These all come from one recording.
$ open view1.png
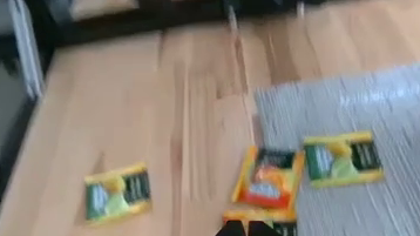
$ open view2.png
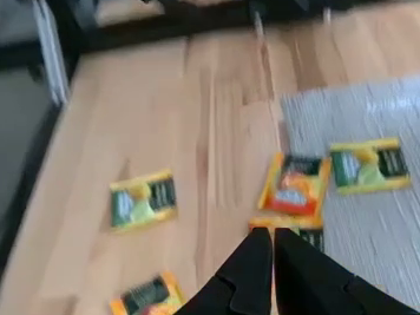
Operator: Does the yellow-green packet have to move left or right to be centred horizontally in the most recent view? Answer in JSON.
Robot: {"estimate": "left"}
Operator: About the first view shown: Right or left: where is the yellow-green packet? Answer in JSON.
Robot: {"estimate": "right"}
